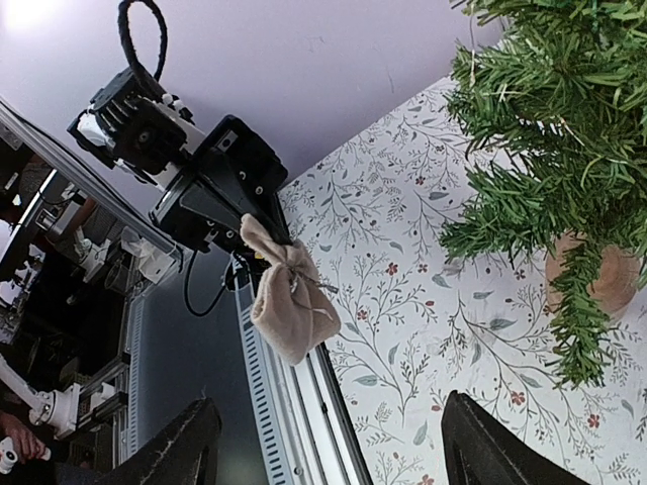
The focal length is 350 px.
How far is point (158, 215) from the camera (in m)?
0.23
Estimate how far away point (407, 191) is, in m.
0.55
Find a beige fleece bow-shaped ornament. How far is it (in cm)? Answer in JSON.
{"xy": [295, 317], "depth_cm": 18.1}
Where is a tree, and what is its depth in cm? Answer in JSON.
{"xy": [576, 182], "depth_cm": 16.1}
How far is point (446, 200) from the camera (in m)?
0.49
